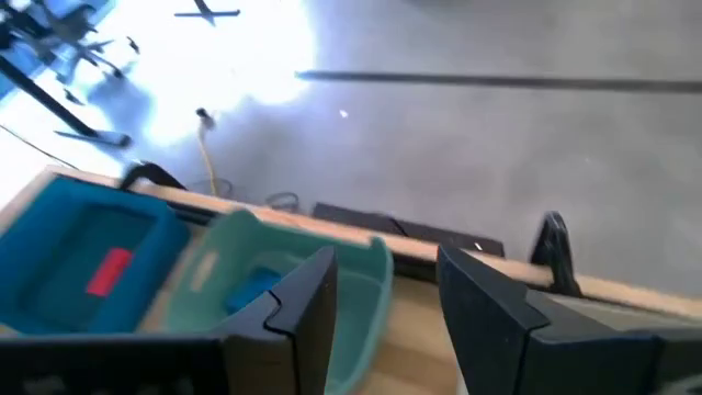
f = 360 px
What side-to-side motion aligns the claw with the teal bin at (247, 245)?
left: 14.1 centimetres
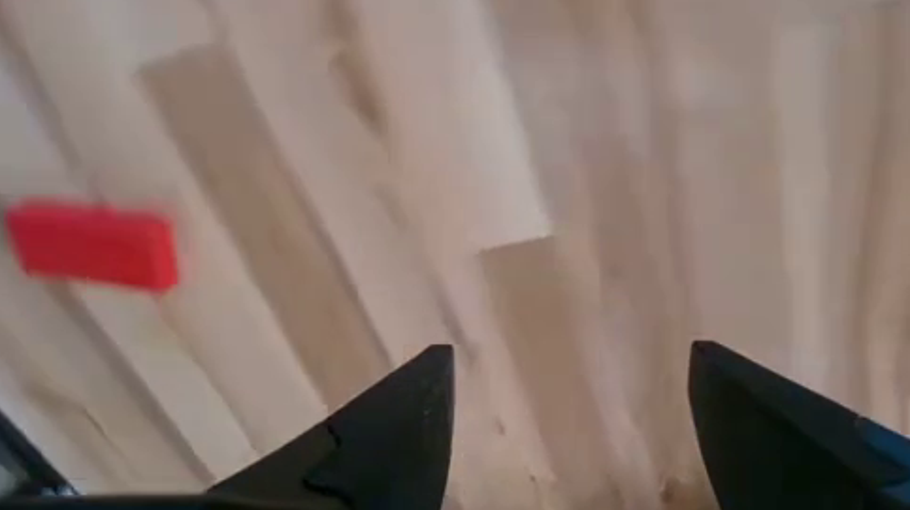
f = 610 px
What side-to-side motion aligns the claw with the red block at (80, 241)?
left: 19.2 centimetres
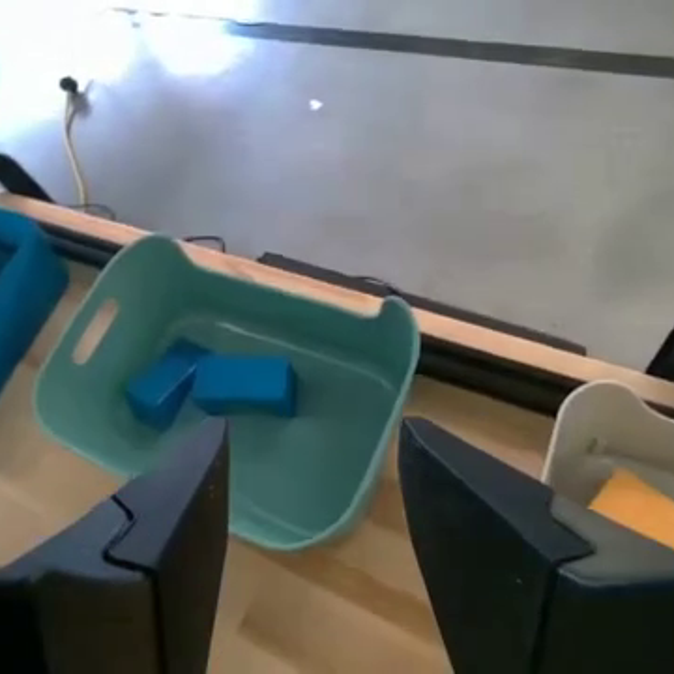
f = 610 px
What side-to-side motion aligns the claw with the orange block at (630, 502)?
right: 16.6 centimetres
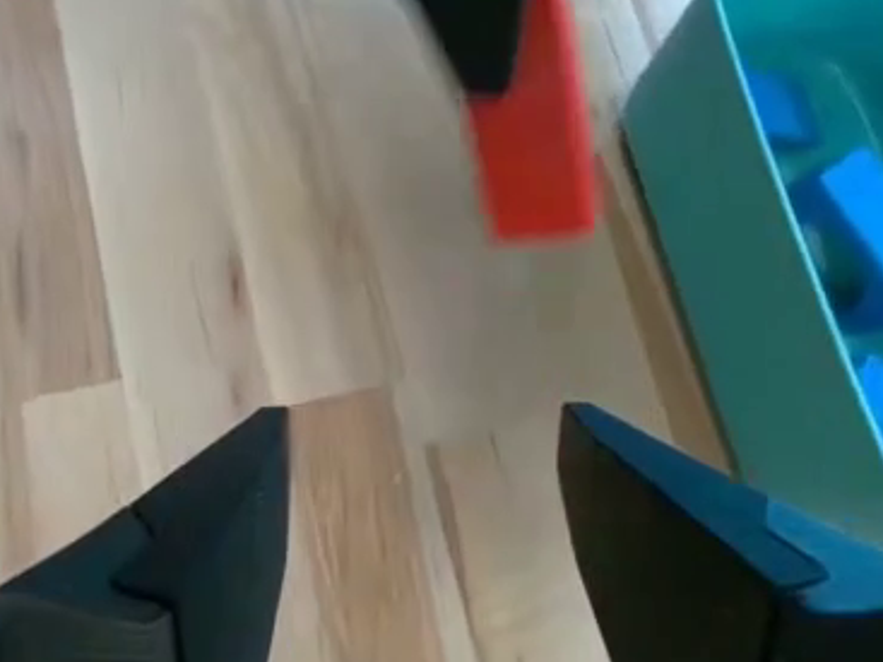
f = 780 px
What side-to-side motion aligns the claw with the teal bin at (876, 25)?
right: 19.1 centimetres
